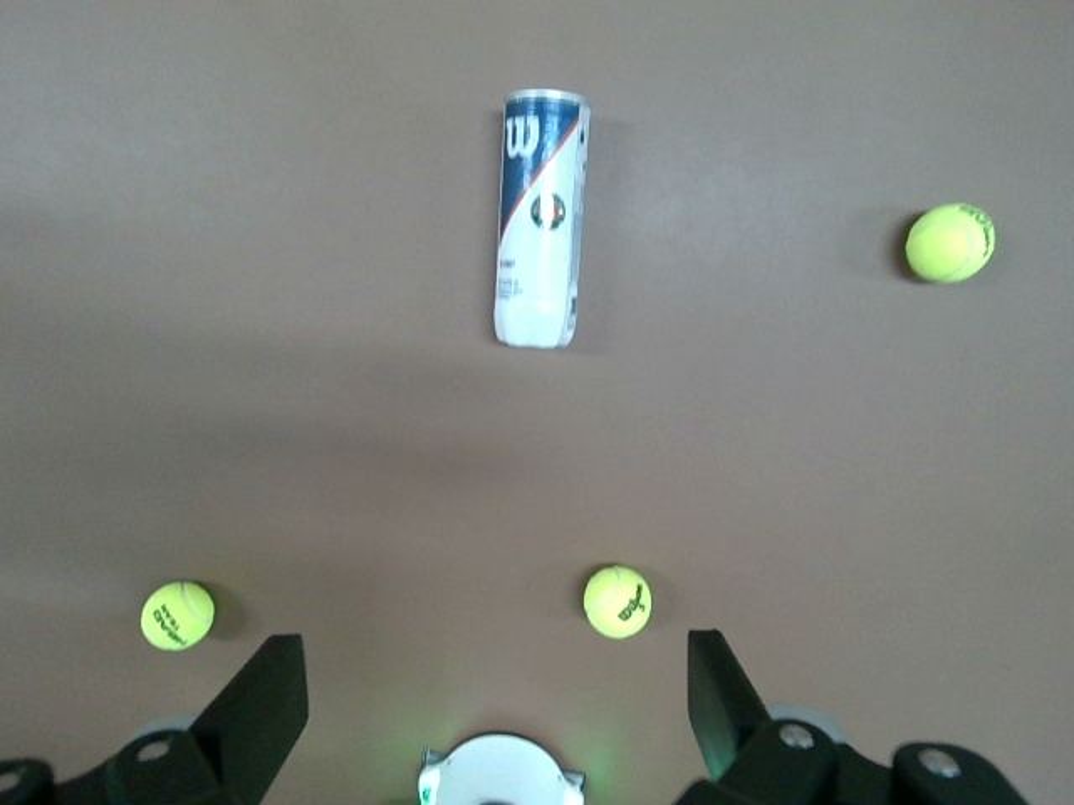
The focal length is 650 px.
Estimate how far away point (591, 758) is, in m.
0.735
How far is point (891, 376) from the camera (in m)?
0.631
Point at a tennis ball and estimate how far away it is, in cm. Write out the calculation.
Pixel: (952, 238)
Edge pixels: (950, 205), (950, 282)
Size in pixels = 282 − 205 = 77 px
Actual size ≈ 6.6 cm
Distance from the camera = focal length × actual size / size in pixels = 650 × 6.6 / 77 = 55.7 cm
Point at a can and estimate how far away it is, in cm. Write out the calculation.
Pixel: (546, 121)
Edge pixels: (533, 346), (548, 89)
Size in pixels = √((548 − 533)² + (346 − 89)²) = 257 px
Actual size ≈ 21.0 cm
Distance from the camera = focal length × actual size / size in pixels = 650 × 21.0 / 257 = 53.1 cm
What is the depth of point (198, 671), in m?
0.733
